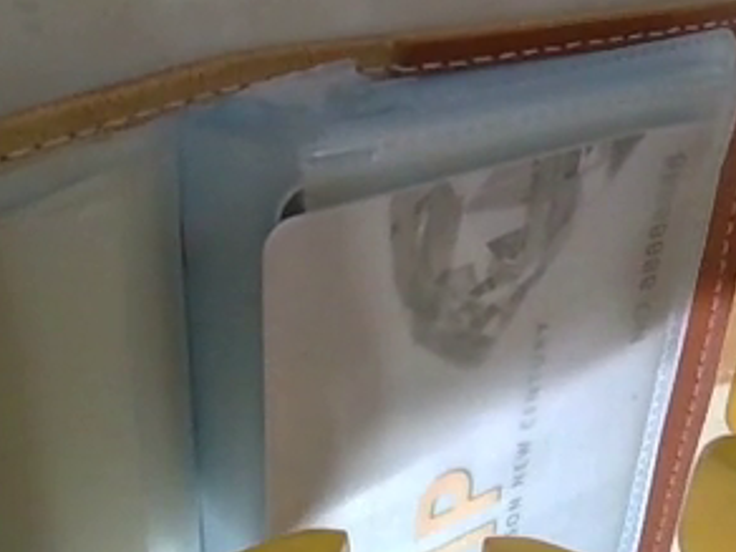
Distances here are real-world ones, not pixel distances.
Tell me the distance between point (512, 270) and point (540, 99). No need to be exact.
18 millimetres
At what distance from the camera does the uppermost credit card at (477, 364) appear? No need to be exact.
104 millimetres
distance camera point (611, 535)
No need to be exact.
138 millimetres
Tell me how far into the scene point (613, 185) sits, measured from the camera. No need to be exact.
102 millimetres
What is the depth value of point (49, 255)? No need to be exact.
88 millimetres
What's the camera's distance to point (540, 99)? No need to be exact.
93 millimetres
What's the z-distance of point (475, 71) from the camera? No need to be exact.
97 millimetres
